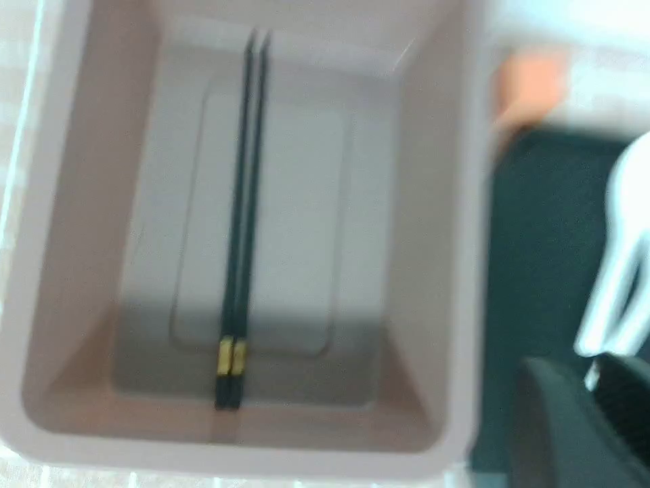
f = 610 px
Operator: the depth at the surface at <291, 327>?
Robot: 0.393 m.
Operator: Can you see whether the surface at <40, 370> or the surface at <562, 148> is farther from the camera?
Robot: The surface at <562, 148>.
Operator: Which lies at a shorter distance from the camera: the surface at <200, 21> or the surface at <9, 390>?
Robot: The surface at <9, 390>.
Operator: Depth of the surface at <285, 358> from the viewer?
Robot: 0.387 m.
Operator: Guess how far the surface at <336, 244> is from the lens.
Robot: 0.412 m.
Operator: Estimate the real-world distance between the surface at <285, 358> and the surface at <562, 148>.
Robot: 0.251 m.
